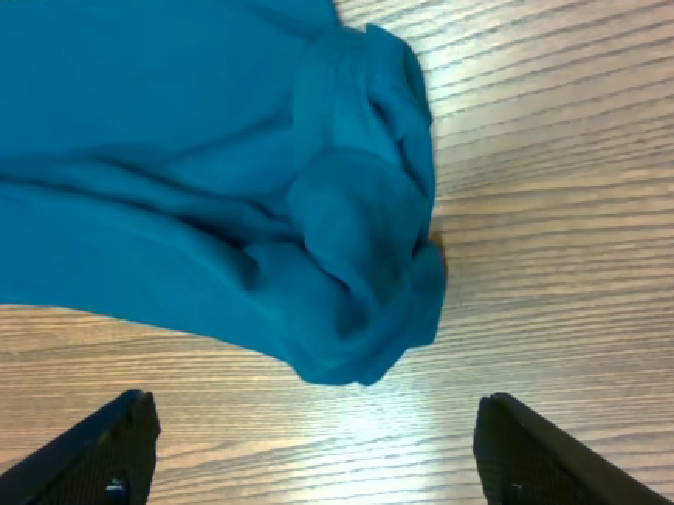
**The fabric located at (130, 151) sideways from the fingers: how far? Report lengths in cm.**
13.0cm left

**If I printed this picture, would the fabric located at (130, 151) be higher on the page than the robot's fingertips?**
yes

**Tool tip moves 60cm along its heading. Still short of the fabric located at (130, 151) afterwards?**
no

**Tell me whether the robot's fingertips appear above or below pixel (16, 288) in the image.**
below

